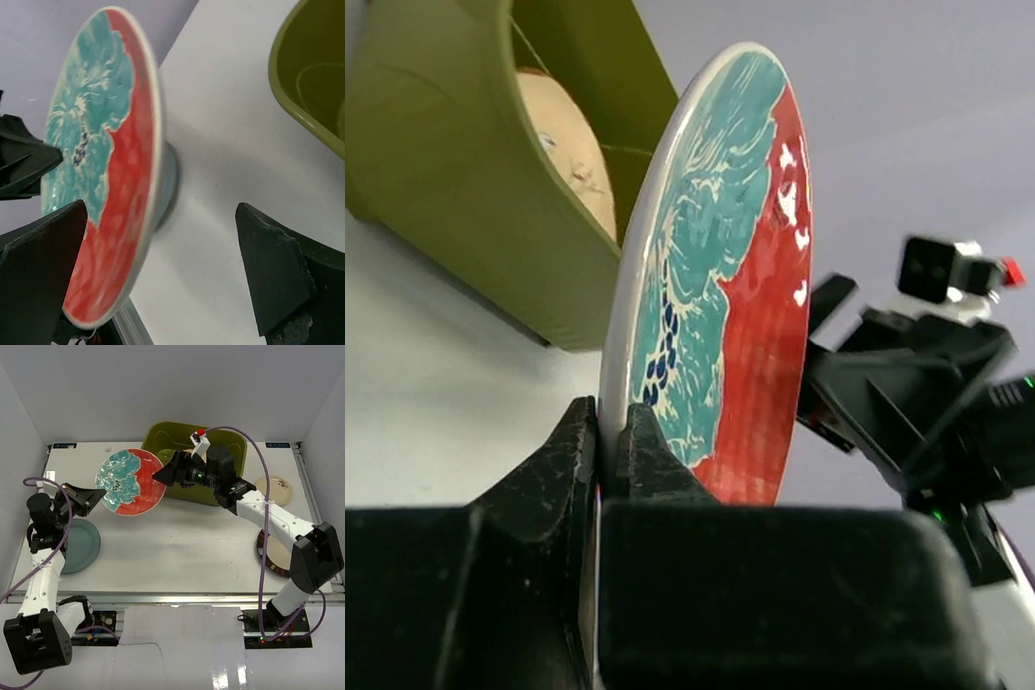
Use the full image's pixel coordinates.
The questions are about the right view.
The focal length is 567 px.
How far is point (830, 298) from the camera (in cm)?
38.0
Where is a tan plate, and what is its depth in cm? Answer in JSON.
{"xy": [565, 151], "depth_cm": 51.7}
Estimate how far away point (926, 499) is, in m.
0.39
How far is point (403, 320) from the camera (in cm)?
42.2
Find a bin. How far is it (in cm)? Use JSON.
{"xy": [461, 159], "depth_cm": 32.9}
